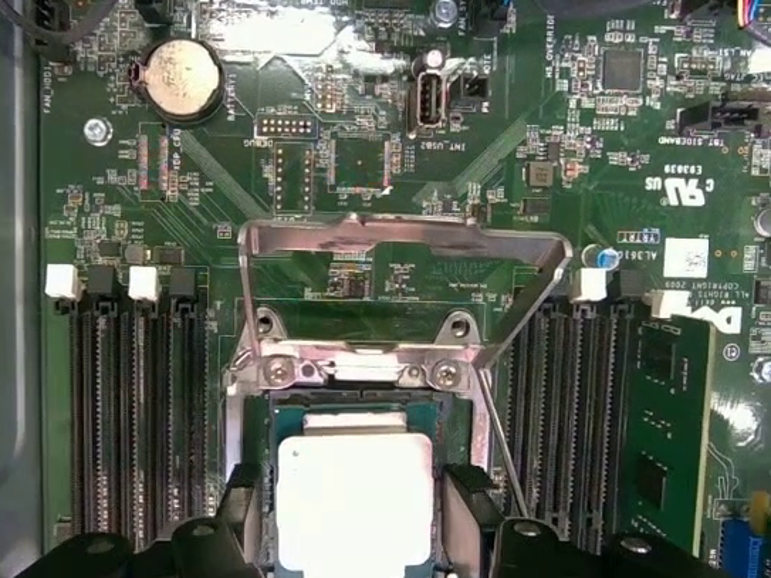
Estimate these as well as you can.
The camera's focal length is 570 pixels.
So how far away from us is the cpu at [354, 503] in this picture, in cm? ~15.3 cm
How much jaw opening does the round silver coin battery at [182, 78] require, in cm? ~2.2 cm
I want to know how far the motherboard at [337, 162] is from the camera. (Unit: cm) ~15.8 cm
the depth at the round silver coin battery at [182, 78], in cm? ~14.9 cm
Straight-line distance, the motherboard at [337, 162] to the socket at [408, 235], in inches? ~1.1 in
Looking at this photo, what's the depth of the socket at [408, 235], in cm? ~16.0 cm
